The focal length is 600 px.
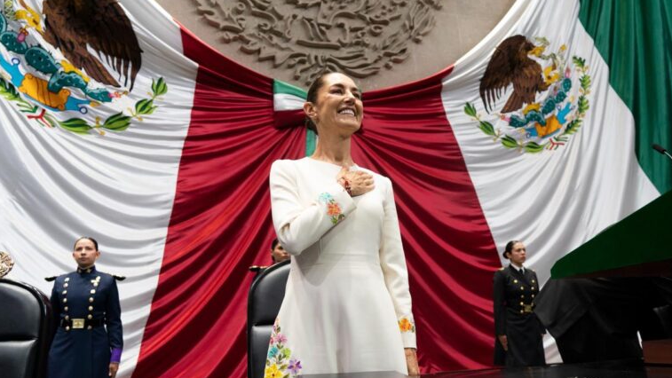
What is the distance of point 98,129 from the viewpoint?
379 centimetres

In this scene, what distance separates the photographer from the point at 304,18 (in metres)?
4.51

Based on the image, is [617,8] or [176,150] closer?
[176,150]

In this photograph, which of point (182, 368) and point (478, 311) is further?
point (478, 311)

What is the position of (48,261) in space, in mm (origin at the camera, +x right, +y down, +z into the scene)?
(-1675, 421, 3488)

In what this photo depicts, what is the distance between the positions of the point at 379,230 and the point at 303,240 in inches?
7.9

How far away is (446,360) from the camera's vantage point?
13.8 feet

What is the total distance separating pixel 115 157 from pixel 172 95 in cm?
56

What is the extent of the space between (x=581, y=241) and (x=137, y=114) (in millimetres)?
3488

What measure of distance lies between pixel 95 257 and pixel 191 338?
0.84m

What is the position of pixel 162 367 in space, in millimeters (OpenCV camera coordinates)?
(-1052, 1081, 3613)

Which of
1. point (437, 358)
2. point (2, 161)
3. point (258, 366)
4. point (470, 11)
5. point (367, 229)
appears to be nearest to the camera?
point (367, 229)

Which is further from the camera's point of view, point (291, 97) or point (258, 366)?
point (291, 97)

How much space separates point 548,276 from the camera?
4.61 metres

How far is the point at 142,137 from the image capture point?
12.8ft

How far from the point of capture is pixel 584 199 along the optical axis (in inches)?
190

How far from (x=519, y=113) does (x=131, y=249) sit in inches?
125

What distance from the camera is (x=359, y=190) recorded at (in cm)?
118

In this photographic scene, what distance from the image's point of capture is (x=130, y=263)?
3711mm

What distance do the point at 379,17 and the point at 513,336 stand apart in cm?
260

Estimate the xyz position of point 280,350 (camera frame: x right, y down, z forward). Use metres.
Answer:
(-0.10, 0.29, 1.07)

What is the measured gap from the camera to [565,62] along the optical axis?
16.4 ft

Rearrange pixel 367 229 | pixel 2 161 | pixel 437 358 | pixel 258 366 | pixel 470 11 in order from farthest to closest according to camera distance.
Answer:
pixel 470 11
pixel 437 358
pixel 2 161
pixel 258 366
pixel 367 229
